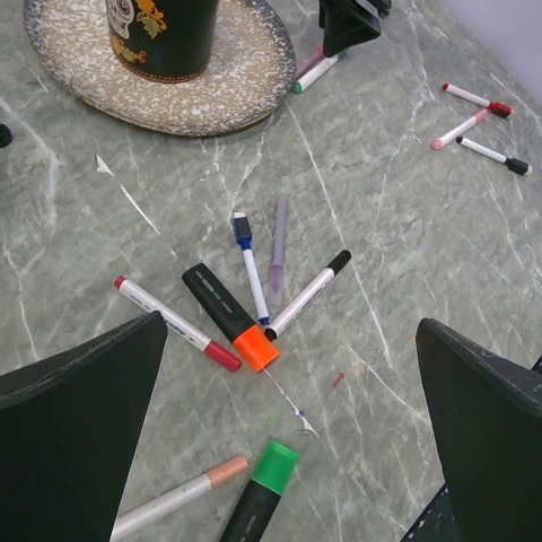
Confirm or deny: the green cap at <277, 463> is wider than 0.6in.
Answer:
Yes.
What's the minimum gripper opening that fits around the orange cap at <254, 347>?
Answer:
About 1.3in.
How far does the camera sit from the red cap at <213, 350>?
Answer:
About 14.3in.
